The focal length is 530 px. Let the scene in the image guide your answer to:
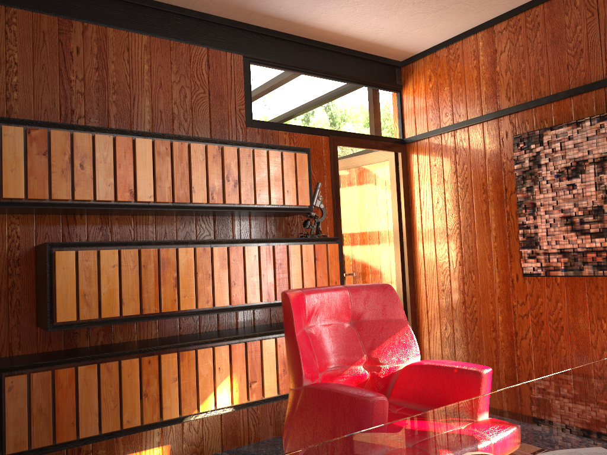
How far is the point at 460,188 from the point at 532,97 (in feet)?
2.44

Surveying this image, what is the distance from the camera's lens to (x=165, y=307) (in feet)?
8.43

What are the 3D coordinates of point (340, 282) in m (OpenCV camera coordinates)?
(0.23, 0.34, 3.23)

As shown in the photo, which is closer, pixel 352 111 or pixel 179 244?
pixel 179 244

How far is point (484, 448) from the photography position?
1.16 meters

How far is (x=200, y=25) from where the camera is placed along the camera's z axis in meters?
3.15

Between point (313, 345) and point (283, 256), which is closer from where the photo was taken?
point (313, 345)

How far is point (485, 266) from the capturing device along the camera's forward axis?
3484mm

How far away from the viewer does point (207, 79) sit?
3.15 meters

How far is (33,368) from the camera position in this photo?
2.25 metres

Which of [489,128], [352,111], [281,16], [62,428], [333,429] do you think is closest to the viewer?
[333,429]

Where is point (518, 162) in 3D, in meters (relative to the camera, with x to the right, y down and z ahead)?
(1.32, -0.40, 3.22)

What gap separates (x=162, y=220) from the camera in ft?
9.59

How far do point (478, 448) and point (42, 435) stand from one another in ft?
6.13

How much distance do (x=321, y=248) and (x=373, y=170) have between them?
1.33 m

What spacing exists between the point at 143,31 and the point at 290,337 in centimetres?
200

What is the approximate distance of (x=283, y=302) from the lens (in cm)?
200

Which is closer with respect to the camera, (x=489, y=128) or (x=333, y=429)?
(x=333, y=429)

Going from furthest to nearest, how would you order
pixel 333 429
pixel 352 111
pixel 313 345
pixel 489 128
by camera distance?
pixel 352 111 > pixel 489 128 > pixel 313 345 > pixel 333 429

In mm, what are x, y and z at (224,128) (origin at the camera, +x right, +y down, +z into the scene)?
(-476, -602, 3188)

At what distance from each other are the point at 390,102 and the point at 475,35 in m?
0.78

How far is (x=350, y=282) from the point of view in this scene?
173 inches

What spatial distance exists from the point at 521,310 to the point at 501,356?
0.35 meters
